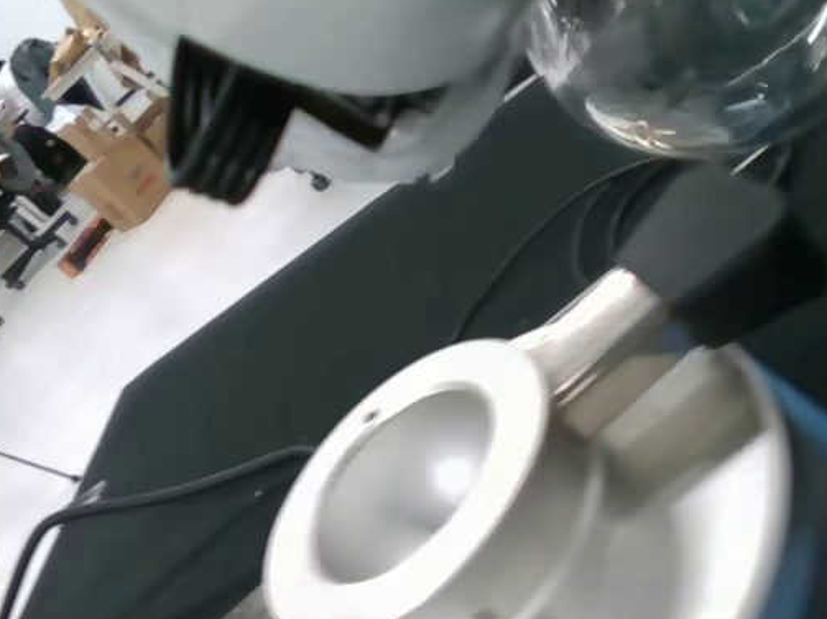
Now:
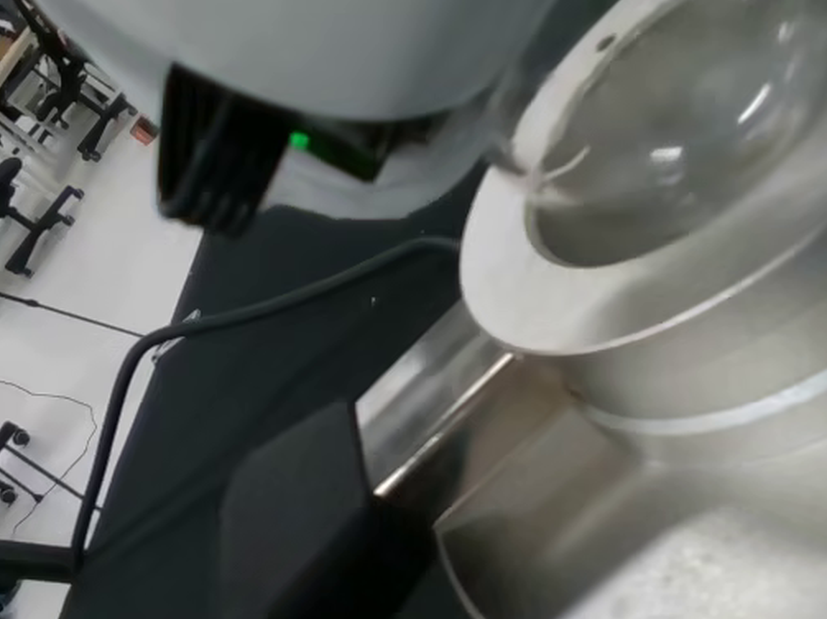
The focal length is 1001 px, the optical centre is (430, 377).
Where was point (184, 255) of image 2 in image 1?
[102, 388]
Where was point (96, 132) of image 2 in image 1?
[22, 261]
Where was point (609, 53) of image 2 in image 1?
[371, 425]
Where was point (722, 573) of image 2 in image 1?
out of view
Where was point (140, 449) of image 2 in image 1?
[39, 613]
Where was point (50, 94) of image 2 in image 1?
out of view
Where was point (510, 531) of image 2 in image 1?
out of view
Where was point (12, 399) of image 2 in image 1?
out of view
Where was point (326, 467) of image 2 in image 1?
out of view
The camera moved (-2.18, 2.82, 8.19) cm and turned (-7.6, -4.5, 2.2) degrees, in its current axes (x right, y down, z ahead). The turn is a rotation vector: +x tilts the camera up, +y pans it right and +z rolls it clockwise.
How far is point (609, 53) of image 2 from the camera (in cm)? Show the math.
Same point in image 1: (371, 425)
Lens distortion: small
Without the rotation = (371, 425) rotated by (7.6, 4.5, -2.2) degrees = (449, 293)
Parallax in y = 293 − 53 = 240 px
Pixels from centre = 293 − 377 = -84 px
Depth = (focal length × move down − pixels from centre × move ahead) / parallax = (1001 × 2.82 − (-84) × 8.19) / 240 = (2822.82 − (-687.96)) / 240 = 3510.78 / 240 = 14.6 cm
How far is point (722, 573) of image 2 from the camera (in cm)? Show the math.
Same point in image 1: out of view, so can't triangulate
Depth by eye ≈ 12.0 cm
